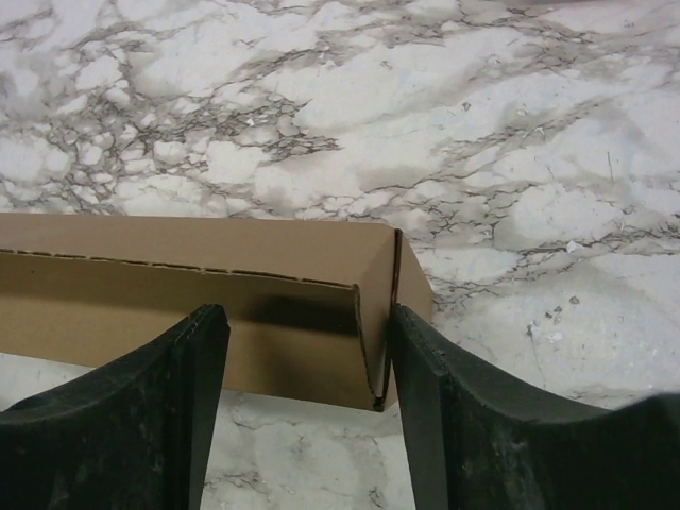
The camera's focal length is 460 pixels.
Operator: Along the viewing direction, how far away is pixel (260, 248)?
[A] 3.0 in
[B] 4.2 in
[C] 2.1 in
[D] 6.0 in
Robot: [D] 6.0 in
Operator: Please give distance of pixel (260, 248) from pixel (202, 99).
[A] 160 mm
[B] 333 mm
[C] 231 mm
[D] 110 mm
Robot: [B] 333 mm
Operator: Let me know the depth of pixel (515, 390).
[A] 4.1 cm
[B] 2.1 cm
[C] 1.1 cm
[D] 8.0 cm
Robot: [D] 8.0 cm
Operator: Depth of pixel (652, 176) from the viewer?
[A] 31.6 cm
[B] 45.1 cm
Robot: [A] 31.6 cm
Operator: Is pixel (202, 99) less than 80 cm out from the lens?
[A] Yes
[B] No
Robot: [A] Yes
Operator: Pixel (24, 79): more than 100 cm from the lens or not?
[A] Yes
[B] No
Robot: [B] No
